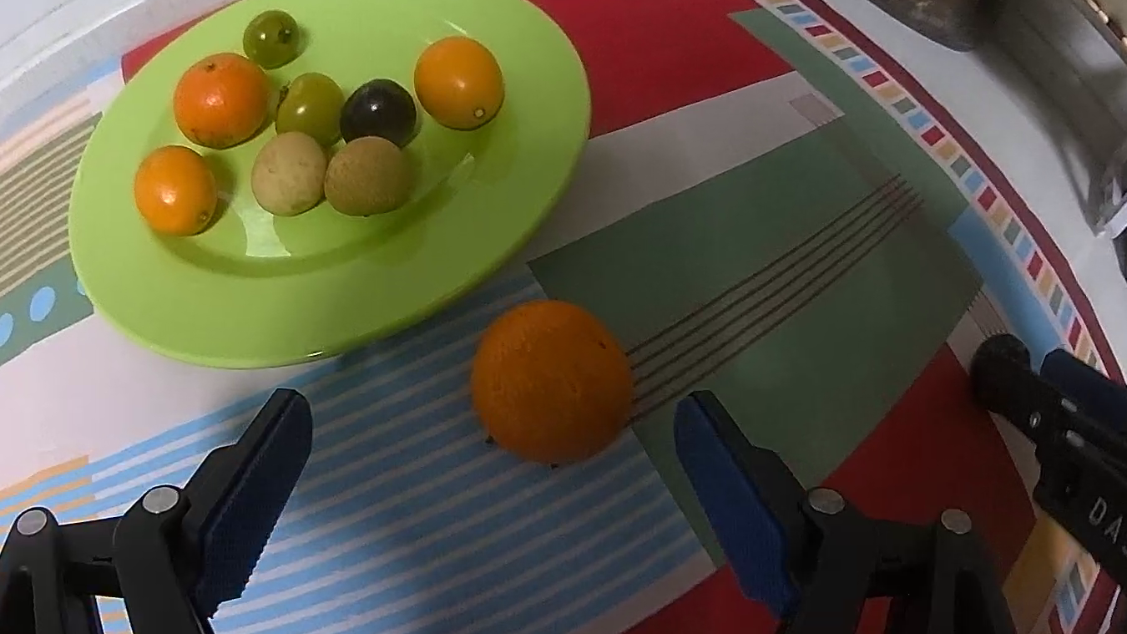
1. If you trim the photo inward from its left edge, which gets cut off first, the pale round fruit located at (292, 163) or the orange located at (552, 385)?
the pale round fruit
2. If a sideways scanning beam hits the orange located at (552, 385) after the pale round fruit located at (292, 163), is it travelling toward the left or right?
right
